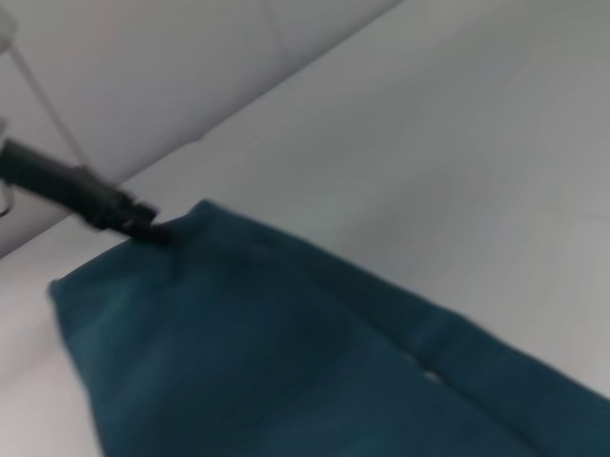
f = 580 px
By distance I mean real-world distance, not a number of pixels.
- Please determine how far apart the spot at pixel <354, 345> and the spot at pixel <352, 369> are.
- A straight line from the spot at pixel <354, 345> to the spot at pixel <352, 369> would be 0.9 in long.
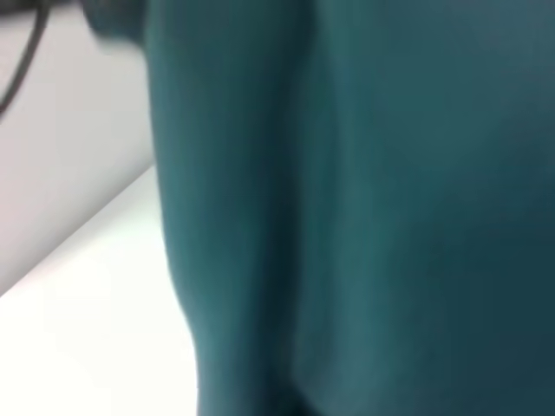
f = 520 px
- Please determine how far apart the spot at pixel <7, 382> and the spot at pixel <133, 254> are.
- A straight line from the spot at pixel <7, 382> to the spot at pixel <133, 254> would be 6.3 in long.
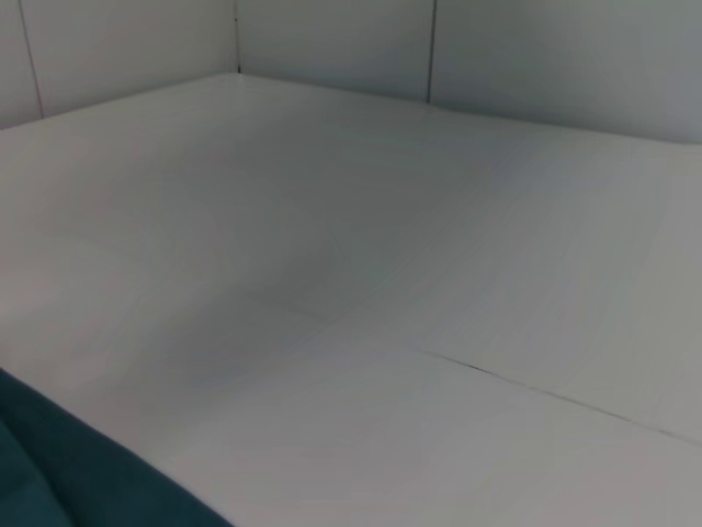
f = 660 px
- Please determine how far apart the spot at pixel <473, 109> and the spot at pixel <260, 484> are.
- A straight line from the spot at pixel <473, 109> to the spot at pixel <260, 484> would be 30.4 in long.
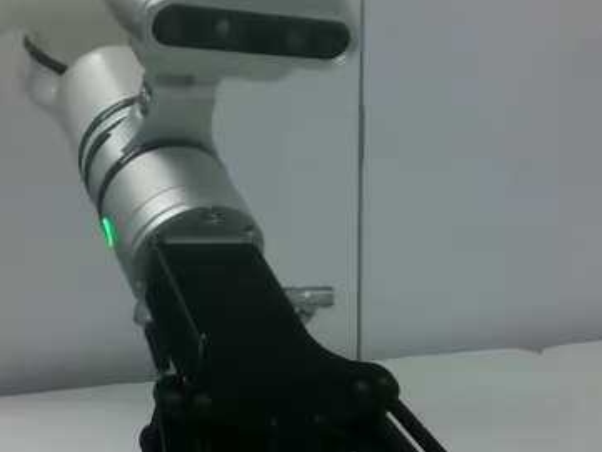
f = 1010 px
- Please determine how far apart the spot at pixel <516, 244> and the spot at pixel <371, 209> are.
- A straight line from the spot at pixel <516, 244> to the spot at pixel <371, 209> would be 5.7 in long.
